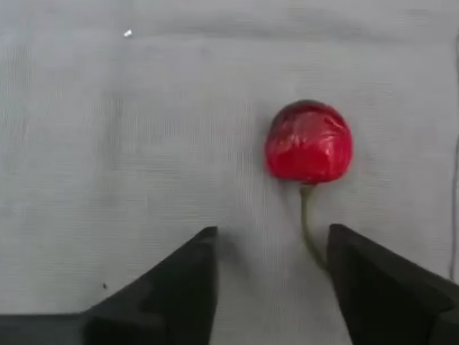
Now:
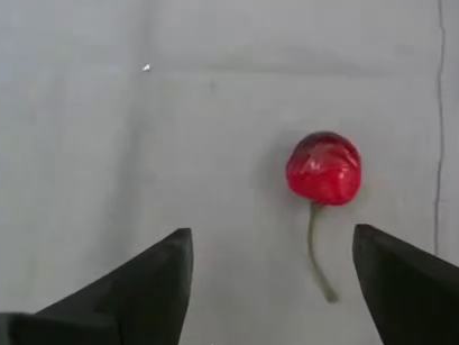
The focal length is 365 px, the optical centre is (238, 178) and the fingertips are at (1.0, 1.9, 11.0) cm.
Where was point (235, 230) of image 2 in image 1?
[221, 217]
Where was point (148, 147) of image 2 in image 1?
[128, 122]
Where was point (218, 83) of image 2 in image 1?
[207, 49]
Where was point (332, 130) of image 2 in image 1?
[318, 99]
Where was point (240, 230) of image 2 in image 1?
[227, 217]
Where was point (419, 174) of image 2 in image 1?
[435, 155]
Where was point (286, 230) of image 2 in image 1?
[276, 216]
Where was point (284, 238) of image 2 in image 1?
[274, 225]
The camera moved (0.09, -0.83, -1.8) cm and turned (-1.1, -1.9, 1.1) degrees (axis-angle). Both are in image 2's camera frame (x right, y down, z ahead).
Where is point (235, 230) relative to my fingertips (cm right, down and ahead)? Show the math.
Same point in image 1: (221, 217)
Lens distortion: small
With the camera's turn undone = (221, 217) rotated by (1.1, 1.9, -1.1) degrees = (234, 210)
Parallax in y = 210 − 230 = -20 px
Pixels from centre = 210 − 178 = 32 px
Depth = (focal length × move down − pixels from centre × move ahead) / parallax = (365 × (-0.83) − 32 × (-1.8)) / (-20) = (-302.95 − (-57.6)) / (-20) = -245.35 / (-20) = 12.3 cm
Right of the camera = (x − centre x) × depth / focal length = (235 − 238) × 12.3 / 365 = -0.1 cm
Down from the camera = (y − centre y) × depth / focal length = (230 − 178) × 12.3 / 365 = 1.8 cm
Offset = (right, down, depth) − fingertips = (-0.1, 1.8, 12.3) − (1.0, 1.9, 11.0) = (-1.1, -0.1, 1.3) cm
Between the fingers? maybe
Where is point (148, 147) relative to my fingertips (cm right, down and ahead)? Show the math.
Same point in image 1: (128, 122)
Lens distortion: small
With the camera's turn undone = (128, 122) rotated by (1.1, 1.9, -1.1) degrees = (140, 117)
Parallax in y = 117 − 147 = -30 px
Pixels from centre = 117 − 178 = -61 px
Depth = (focal length × move down − pixels from centre × move ahead) / parallax = (365 × (-0.83) − (-61) × (-1.8)) / (-30) = (-302.95 − 109.8) / (-30) = -412.75 / (-30) = 13.8 cm
Right of the camera = (x − centre x) × depth / focal length = (148 − 238) × 13.8 / 365 = -3.4 cm
Down from the camera = (y − centre y) × depth / focal length = (147 − 178) × 13.8 / 365 = -1.2 cm
Offset = (right, down, depth) − fingertips = (-3.4, -1.2, 13.8) − (1.0, 1.9, 11.0) = (-4.4, -3.1, 2.8) cm
Between the fingers? no
